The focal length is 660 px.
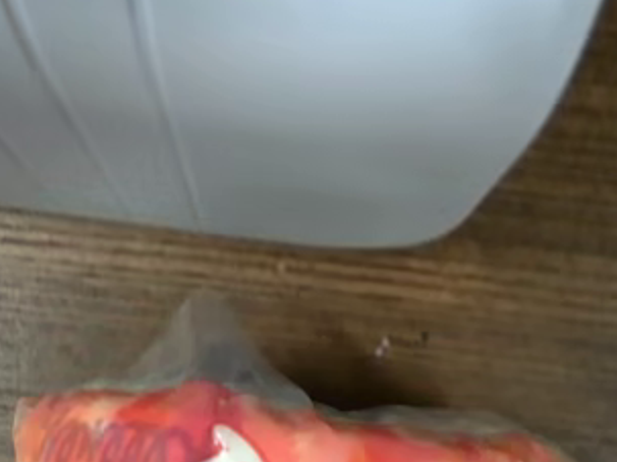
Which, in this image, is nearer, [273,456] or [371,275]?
[273,456]

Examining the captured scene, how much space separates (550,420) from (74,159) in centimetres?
7.9

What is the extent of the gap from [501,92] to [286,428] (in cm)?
4.0

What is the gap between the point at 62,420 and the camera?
7.2cm

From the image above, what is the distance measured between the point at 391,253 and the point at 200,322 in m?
0.032

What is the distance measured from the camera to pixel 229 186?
0.252 feet

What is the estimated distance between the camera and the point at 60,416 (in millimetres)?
73

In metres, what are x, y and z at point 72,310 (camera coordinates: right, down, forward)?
(-0.037, 0.013, 0.102)

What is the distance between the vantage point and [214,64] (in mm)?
53

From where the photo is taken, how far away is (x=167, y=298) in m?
0.103

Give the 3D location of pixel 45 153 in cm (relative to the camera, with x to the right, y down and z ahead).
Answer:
(-3.0, -0.9, 7.5)

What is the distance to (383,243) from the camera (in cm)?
9.7

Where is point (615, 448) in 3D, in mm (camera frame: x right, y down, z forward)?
(48, 34, 102)

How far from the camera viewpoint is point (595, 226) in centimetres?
10.7

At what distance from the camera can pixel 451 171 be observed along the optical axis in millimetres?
68

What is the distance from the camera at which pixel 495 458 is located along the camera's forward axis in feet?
0.233

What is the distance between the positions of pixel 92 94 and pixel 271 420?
0.038 metres

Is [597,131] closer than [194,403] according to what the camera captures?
No

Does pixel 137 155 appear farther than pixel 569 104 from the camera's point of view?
No

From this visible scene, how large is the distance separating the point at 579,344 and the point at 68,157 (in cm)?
8.0
